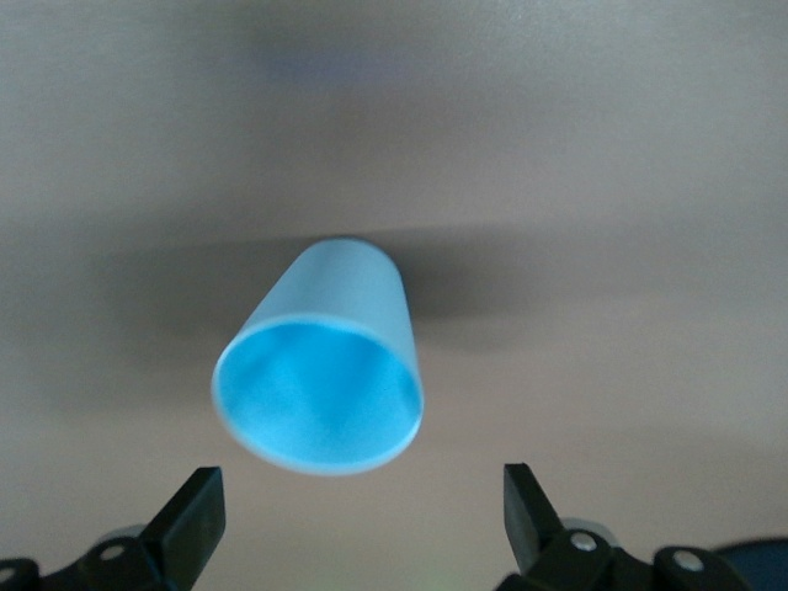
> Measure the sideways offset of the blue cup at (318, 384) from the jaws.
1.0 inches to the left
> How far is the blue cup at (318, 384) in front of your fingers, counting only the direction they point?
2.6 inches
